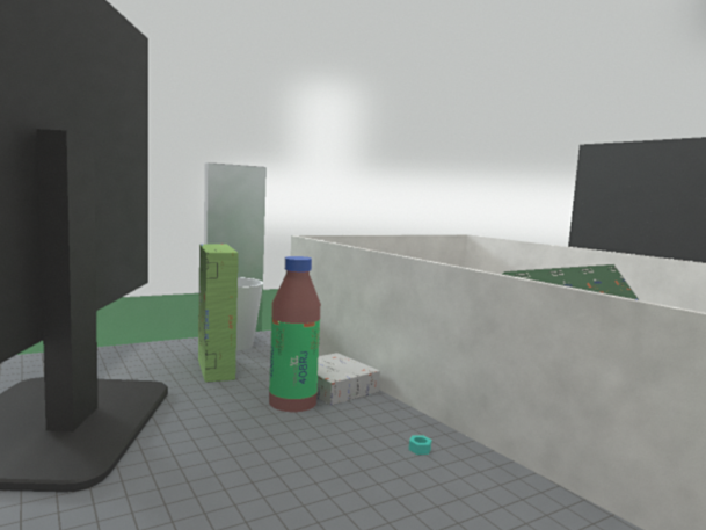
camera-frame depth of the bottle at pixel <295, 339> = 22.0 inches
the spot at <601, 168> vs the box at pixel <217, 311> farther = The spot at <601, 168>
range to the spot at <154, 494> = 15.8 inches
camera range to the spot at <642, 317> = 15.6 inches
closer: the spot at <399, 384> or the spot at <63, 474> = The spot at <63, 474>
